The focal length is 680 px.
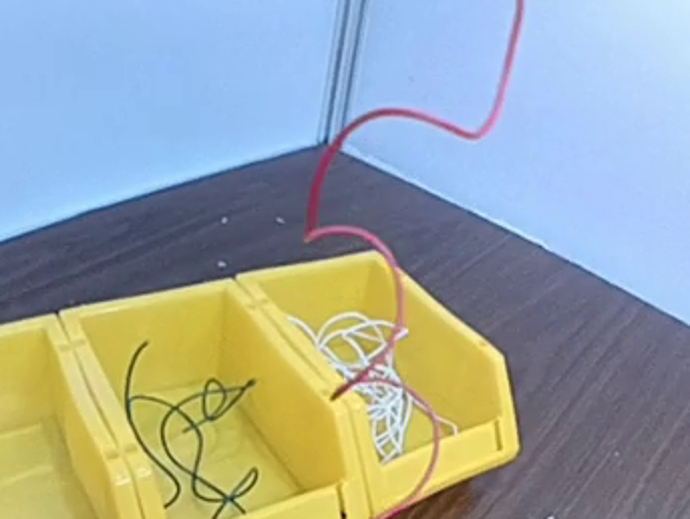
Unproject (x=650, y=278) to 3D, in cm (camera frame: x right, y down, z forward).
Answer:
(35.1, 1.7, 72.7)

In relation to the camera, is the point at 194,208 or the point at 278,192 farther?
the point at 278,192

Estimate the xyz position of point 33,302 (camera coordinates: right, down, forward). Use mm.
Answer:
(-254, 32, 512)

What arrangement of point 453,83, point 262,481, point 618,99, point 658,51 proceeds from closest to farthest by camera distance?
point 262,481 < point 658,51 < point 618,99 < point 453,83

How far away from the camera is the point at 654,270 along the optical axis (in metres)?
0.722

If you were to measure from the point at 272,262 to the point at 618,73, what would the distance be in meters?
0.429

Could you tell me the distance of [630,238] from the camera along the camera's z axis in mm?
732

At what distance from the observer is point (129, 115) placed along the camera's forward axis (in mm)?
689

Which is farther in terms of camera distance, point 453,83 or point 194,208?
point 453,83

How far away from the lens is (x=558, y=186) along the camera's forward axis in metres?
0.776

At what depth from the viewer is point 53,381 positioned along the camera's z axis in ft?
1.246

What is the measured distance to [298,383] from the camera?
374 mm

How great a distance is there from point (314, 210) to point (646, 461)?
16.32 inches

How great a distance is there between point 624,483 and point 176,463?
313mm

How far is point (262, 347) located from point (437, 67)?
55.2cm

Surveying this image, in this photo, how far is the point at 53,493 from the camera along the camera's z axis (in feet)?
1.154

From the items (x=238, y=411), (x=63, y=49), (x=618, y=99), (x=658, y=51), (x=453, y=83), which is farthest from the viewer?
(x=453, y=83)

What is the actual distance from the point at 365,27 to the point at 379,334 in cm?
53.9

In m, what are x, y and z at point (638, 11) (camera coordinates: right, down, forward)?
(0.316, -0.270, 0.655)

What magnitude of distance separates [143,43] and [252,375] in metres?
0.413

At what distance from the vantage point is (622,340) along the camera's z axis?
0.611 m

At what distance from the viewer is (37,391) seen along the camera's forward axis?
15.15 inches

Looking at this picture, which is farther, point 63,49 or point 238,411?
point 63,49
